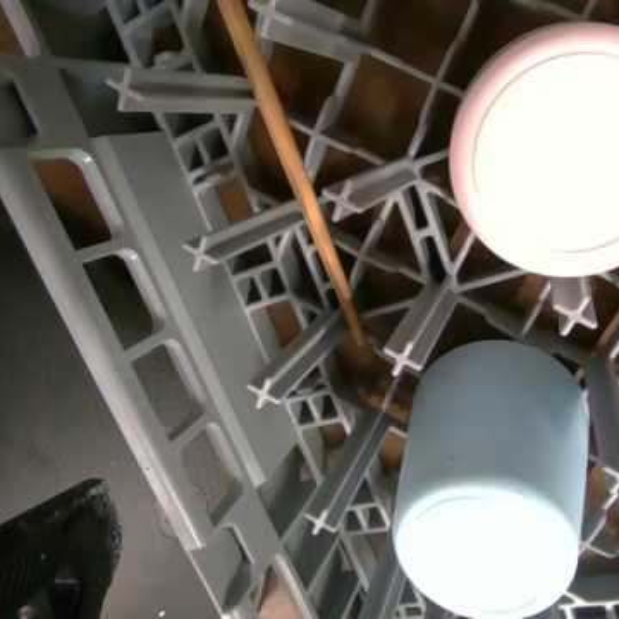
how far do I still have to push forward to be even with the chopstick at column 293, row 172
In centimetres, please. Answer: 16.2 cm
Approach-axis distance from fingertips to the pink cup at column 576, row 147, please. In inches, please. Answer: 2.4 in
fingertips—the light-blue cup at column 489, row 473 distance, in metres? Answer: 0.081 m
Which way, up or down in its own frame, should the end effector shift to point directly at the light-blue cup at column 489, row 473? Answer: down
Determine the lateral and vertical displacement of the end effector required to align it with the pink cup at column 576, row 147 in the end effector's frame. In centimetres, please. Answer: right: 4.5 cm, then up: 5.2 cm
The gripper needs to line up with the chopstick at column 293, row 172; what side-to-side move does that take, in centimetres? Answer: left: 3.7 cm
